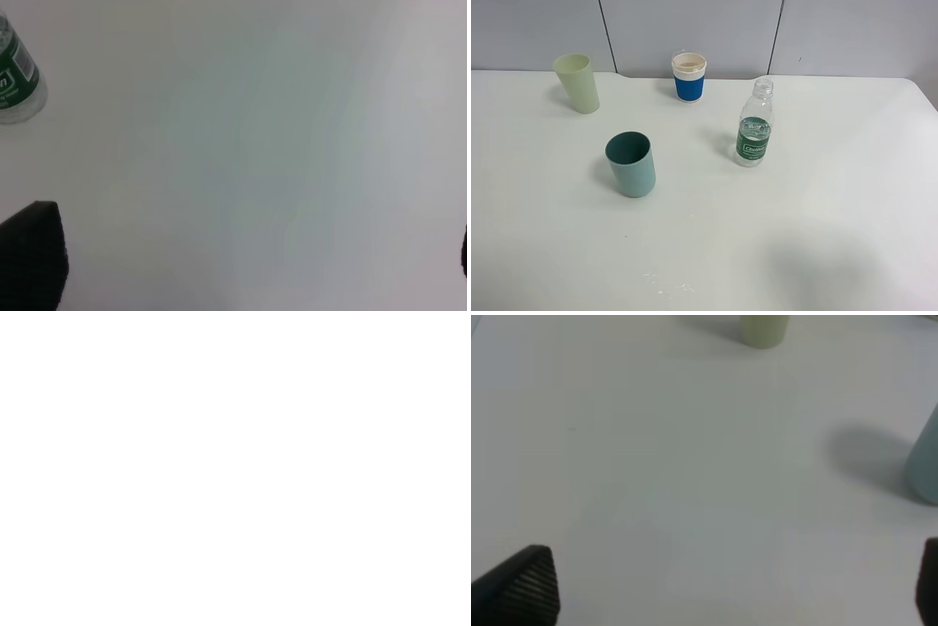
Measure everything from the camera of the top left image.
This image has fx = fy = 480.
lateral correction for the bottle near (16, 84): left by 7.7 inches
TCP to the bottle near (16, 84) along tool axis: 10.9 inches
